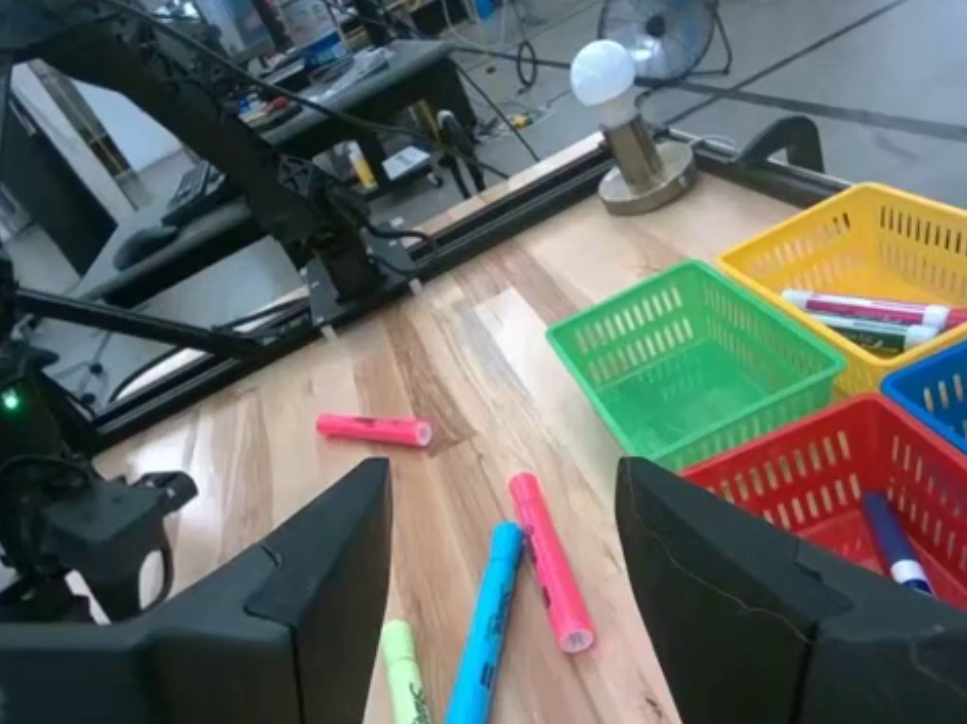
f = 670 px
For the green basket at 700,371 to get to the magenta marker at 912,313, it must be dragged across the image to the right.
Carrying the blue marker at 476,673 to the green basket at 700,371 means a horizontal move to the right in the frame.
The answer for where the magenta marker at 912,313 is vertically in the image relative to the blue marker at 476,673 is up.
The green basket at 700,371 is the target; the vertical direction the blue marker at 476,673 needs to travel in the image is up.
